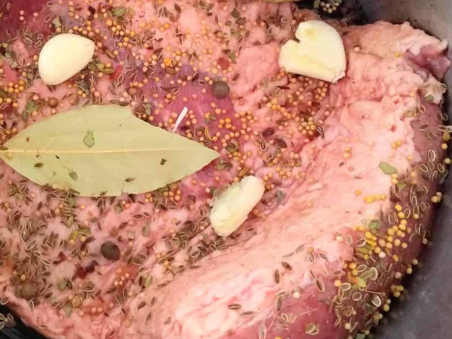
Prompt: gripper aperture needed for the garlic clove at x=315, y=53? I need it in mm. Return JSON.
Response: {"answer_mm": 21}

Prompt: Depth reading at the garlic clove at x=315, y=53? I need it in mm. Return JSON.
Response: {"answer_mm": 388}

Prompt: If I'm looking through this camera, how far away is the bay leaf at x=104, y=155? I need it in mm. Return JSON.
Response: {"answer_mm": 378}

